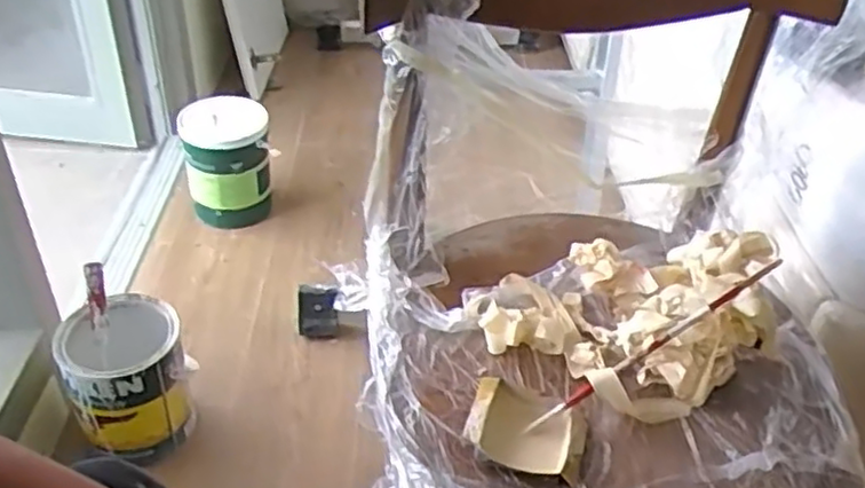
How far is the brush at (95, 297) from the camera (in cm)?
110.0
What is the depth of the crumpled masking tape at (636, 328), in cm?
77.2
